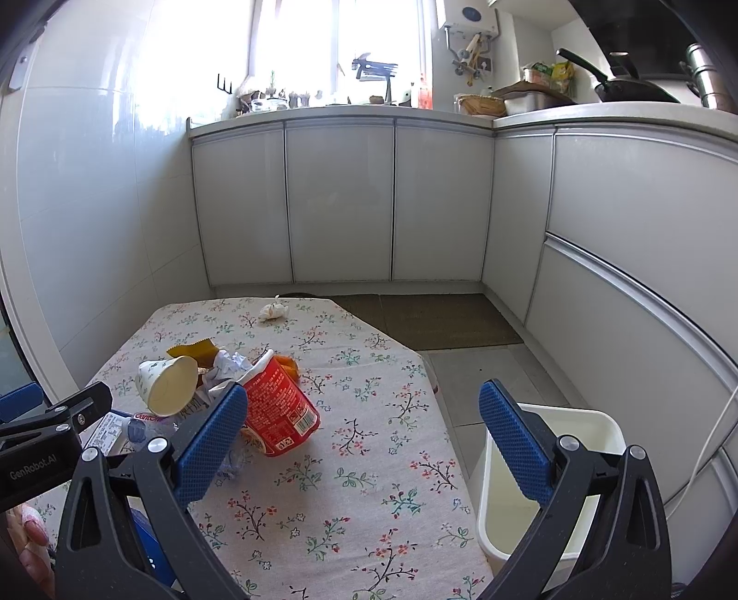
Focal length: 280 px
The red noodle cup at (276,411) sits 23.2 cm from the camera.
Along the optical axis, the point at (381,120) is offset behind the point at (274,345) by 40.5 cm.
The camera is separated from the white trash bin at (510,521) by 32.0 cm.
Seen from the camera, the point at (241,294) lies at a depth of 118.5 cm.
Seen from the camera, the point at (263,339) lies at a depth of 48.0 cm.
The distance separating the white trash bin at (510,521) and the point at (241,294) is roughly 123.8 cm.
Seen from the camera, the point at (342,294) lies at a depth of 121.1 cm.
